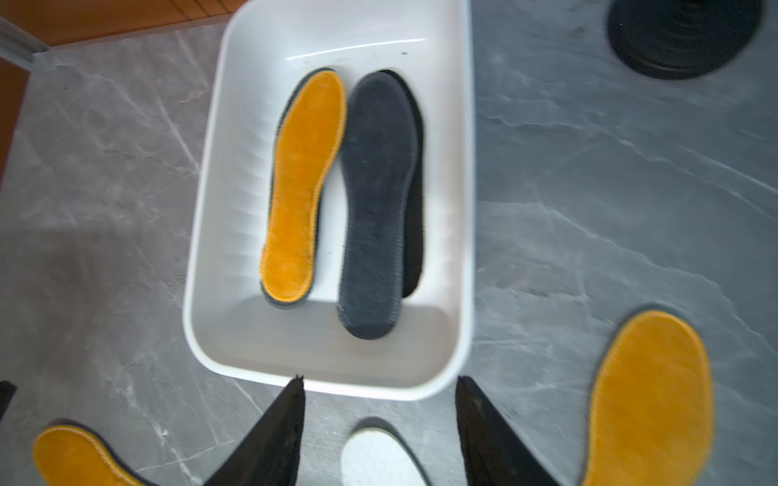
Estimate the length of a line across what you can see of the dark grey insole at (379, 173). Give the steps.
Physical span: about 26.4 cm
Endpoints: (372, 338), (384, 72)
Apparent span = sqrt((384 - 372)^2 + (338 - 72)^2) = 266 px
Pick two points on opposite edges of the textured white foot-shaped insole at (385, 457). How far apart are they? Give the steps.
Physical span: about 6.6 cm
Endpoints: (341, 457), (411, 457)
Apparent span = 411 - 341 = 70 px
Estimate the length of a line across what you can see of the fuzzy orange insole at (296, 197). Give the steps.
Physical span: about 24.4 cm
Endpoints: (275, 303), (323, 70)
Apparent span = sqrt((323 - 275)^2 + (303 - 70)^2) = 238 px
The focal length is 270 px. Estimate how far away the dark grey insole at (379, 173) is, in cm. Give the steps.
Depth = focal length * physical span / apparent span = 270 * 26.4 / 266 = 26.8 cm
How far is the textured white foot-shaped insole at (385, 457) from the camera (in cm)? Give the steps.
Depth = focal length * physical span / apparent span = 270 * 6.6 / 70 = 25.5 cm
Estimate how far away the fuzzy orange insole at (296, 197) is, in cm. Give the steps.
Depth = focal length * physical span / apparent span = 270 * 24.4 / 238 = 27.7 cm
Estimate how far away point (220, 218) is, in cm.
27.4
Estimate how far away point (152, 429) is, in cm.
31.7
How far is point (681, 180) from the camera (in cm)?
24.3
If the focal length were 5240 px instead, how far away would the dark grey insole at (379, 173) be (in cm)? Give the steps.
Depth = focal length * physical span / apparent span = 5240 * 26.4 / 266 = 520.1 cm
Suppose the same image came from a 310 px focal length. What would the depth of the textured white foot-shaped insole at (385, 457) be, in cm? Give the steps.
Depth = focal length * physical span / apparent span = 310 * 6.6 / 70 = 29.2 cm
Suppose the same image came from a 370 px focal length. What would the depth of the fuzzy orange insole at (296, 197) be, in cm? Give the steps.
Depth = focal length * physical span / apparent span = 370 * 24.4 / 238 = 37.9 cm
